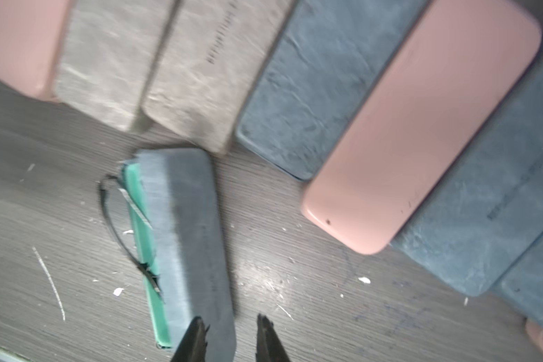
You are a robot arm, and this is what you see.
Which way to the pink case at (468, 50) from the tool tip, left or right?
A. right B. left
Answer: A
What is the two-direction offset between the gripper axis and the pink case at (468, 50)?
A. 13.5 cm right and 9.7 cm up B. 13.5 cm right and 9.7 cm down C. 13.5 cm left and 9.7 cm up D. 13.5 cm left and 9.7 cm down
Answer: A
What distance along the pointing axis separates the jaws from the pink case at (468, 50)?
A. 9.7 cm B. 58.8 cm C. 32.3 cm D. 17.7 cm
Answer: A
